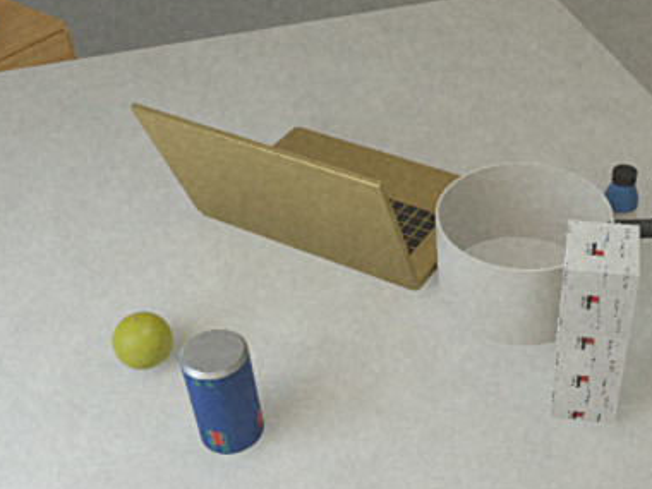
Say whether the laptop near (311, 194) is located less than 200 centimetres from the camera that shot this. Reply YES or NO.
YES.
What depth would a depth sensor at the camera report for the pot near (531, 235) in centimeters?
The image puts the pot near (531, 235) at a depth of 118.6 centimetres.
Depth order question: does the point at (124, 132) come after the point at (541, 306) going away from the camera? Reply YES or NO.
YES.
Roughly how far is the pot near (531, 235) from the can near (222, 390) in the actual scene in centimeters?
A string stretched from the pot near (531, 235) to the can near (222, 390) would measure 47.8 centimetres.
